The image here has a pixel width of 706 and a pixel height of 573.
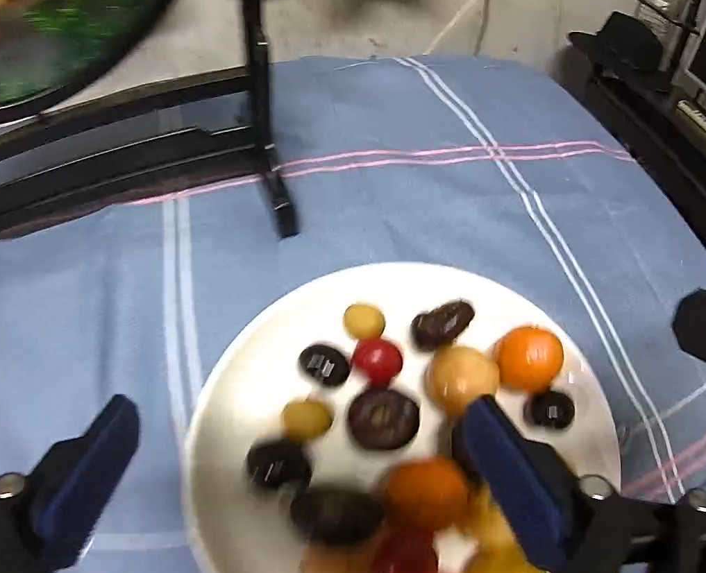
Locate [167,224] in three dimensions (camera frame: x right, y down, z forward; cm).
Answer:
(-15.3, -5.2, 32.9)

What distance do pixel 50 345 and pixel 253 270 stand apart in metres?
0.164

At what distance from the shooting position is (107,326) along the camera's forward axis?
0.264 metres

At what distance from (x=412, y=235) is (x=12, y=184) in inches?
13.26

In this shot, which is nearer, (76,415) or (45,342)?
(76,415)

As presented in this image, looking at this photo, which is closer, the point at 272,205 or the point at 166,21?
the point at 272,205

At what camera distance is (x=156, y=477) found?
21.5 cm

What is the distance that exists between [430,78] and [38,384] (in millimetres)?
508

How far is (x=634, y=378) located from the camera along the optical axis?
0.907ft

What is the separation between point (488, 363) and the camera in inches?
9.65

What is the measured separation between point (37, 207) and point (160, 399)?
0.675 feet

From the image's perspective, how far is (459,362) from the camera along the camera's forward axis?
0.244m

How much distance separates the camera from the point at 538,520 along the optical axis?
0.245 feet

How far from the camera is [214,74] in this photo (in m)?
0.284

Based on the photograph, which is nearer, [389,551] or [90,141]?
[389,551]

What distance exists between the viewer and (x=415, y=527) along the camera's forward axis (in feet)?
0.614

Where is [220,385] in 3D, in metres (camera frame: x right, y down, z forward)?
(-0.072, 0.055, 0.221)
